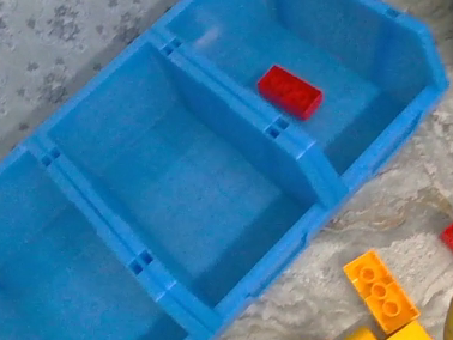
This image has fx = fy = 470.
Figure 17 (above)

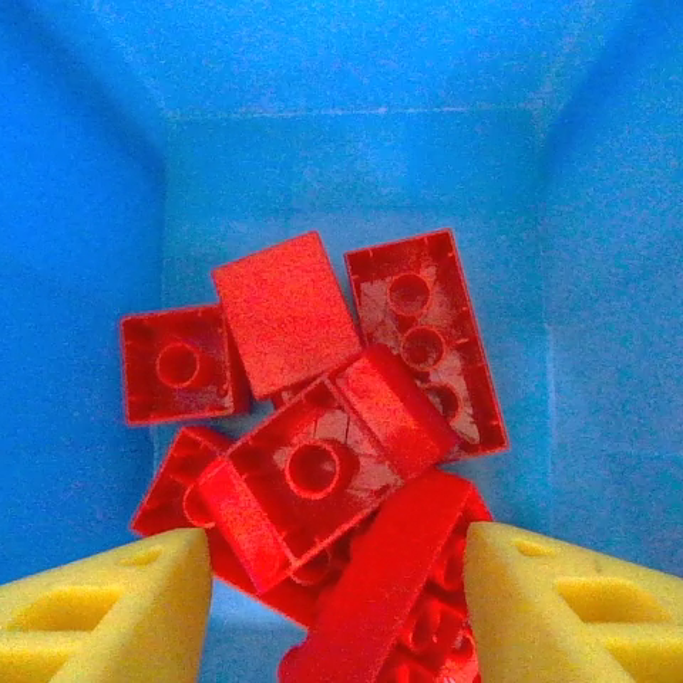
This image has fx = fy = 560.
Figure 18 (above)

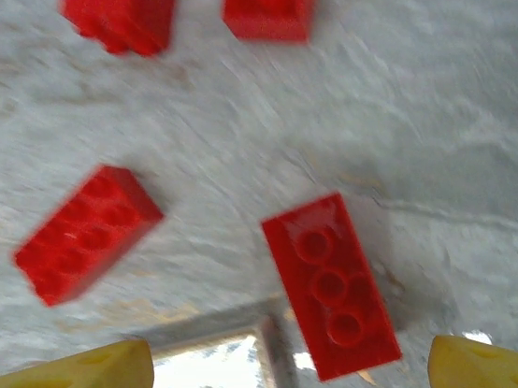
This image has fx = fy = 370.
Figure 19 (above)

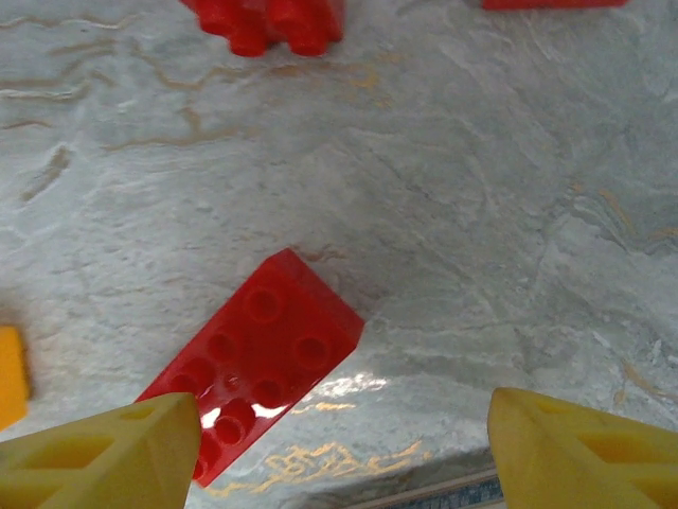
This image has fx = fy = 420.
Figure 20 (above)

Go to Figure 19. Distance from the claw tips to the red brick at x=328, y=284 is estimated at 46 millimeters.
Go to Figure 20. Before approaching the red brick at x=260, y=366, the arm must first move 22 millimeters left and 1 millimeter up.
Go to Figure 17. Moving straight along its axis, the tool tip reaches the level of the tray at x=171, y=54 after 366 millimeters.
